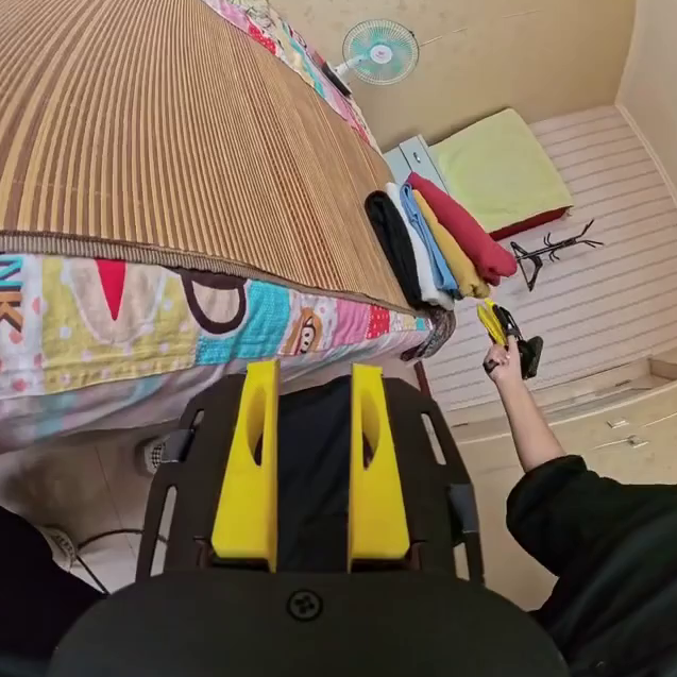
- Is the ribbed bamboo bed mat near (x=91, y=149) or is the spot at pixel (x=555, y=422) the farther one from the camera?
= spot at pixel (x=555, y=422)
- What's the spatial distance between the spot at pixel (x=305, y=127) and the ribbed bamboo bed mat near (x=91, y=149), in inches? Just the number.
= 26.3
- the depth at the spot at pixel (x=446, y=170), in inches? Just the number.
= 95.6
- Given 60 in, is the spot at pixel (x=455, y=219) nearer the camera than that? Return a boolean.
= True
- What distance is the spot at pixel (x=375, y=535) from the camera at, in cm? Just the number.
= 6.0
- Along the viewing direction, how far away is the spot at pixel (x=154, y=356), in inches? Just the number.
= 9.2
